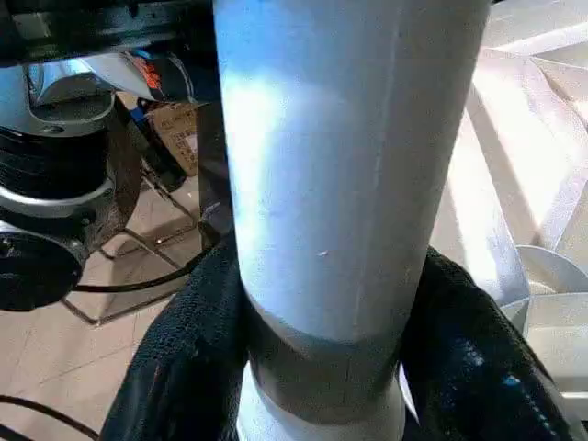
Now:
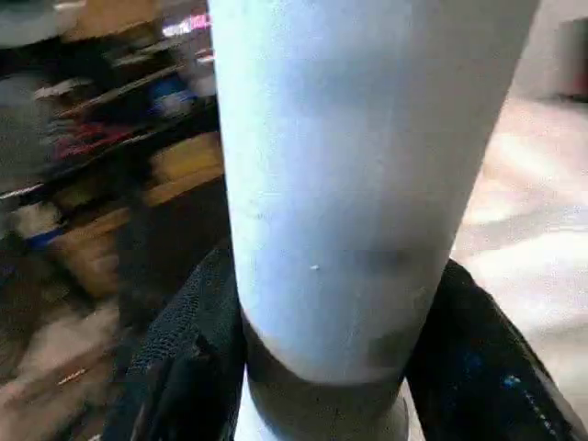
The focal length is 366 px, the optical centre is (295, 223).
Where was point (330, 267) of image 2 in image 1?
moved
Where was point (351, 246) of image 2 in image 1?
moved
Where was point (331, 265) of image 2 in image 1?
moved
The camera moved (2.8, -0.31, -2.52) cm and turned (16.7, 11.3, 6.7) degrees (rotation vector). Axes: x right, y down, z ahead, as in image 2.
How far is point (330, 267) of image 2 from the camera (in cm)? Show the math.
Match in image 1: it moved, so can't triangulate
Estimated depth ≈ 6.3 cm
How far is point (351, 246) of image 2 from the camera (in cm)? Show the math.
Match in image 1: it moved, so can't triangulate
Estimated depth ≈ 6.1 cm
